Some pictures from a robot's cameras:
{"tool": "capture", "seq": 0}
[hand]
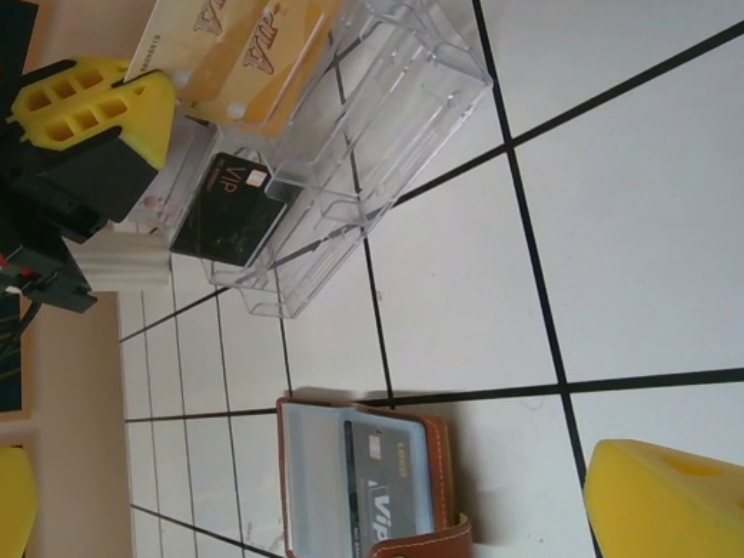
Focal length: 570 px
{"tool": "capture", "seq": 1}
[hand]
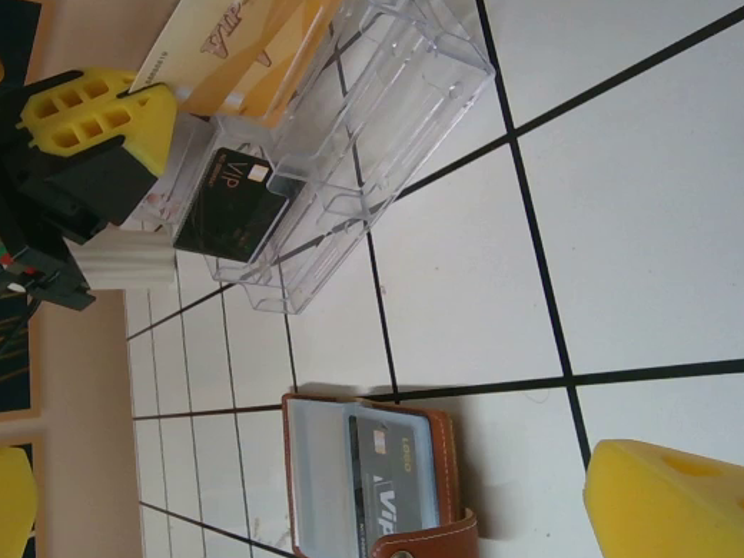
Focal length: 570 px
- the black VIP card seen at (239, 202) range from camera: 324 mm.
